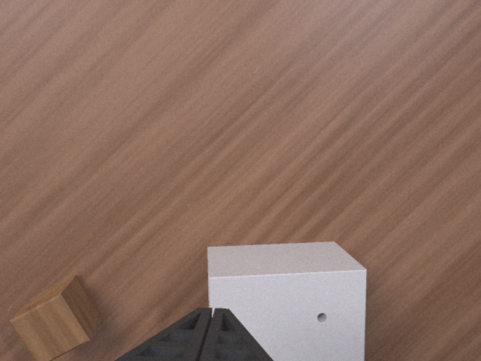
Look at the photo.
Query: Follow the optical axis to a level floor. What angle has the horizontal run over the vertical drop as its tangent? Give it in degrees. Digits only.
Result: 9
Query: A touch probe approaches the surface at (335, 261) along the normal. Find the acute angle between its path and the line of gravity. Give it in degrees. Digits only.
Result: 90
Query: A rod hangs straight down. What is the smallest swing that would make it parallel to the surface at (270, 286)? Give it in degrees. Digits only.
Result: 90
